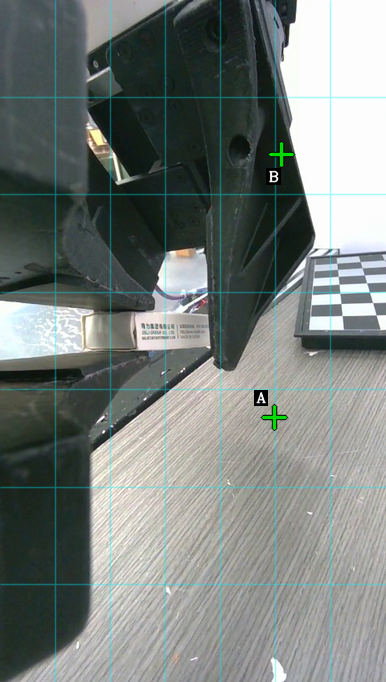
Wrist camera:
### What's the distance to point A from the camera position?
12 inches

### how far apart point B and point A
9 inches

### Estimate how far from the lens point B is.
5 inches

